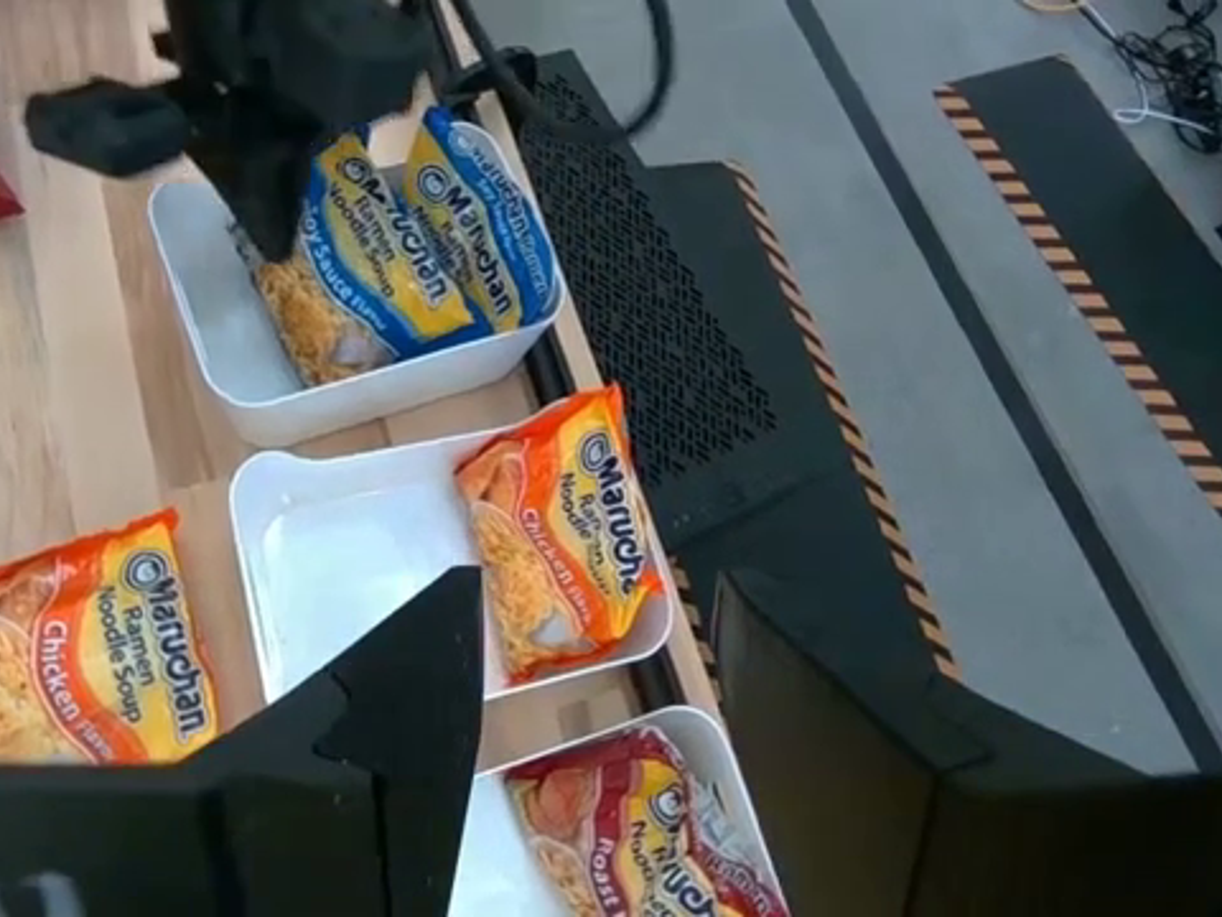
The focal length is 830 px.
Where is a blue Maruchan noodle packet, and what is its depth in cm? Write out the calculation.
Position in the image: (472, 205)
Edge pixels: (422, 125), (539, 319)
Apparent size = sqrt((539 - 422)**2 + (319 - 125)**2) = 227 px
True size ~ 12.5 cm
Depth = focal length * true size / apparent size = 830 * 12.5 / 227 = 45.7 cm
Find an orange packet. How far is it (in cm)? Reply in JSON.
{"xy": [87, 683], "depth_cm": 37.9}
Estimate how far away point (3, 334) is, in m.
0.46
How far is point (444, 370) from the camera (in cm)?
46.5
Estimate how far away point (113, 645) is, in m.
0.39
